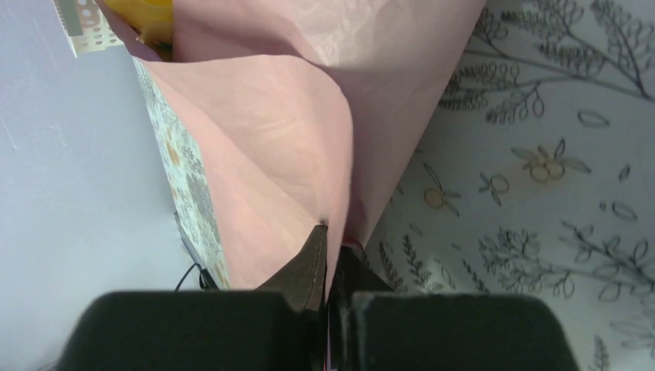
Operator: Let me know the depth of the point at <592, 58>. Tell me briefly.
Robot: 0.076 m, roughly.
Operator: Compare the depth of the point at <442, 115> and the point at <122, 235>. Which is farther? Tell me briefly.
Robot: The point at <122, 235>, it's more distant.
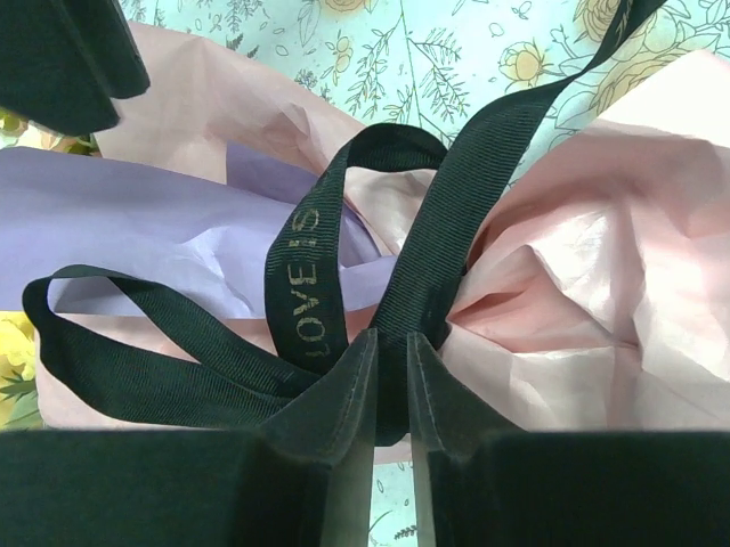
Operator: Let me know the depth of the point at <671, 202>. Tell me briefly.
Robot: 0.093 m, roughly.
Operator: Compare the depth of the point at <234, 311> and the point at <143, 194>. Which is farther? Tell me briefly.
Robot: The point at <143, 194>, it's more distant.
